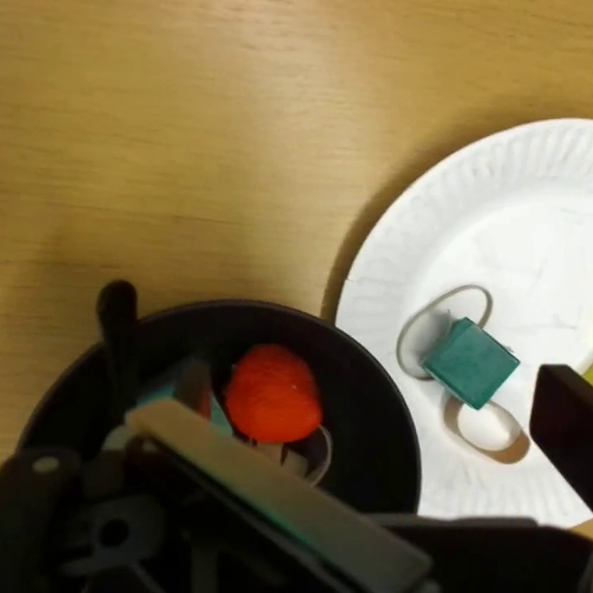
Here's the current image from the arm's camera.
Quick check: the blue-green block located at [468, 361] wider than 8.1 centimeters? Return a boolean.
false

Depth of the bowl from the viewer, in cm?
26.7 centimeters

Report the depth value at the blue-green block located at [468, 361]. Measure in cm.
29.1 centimeters

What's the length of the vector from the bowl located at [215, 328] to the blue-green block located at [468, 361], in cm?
12.4 centimeters

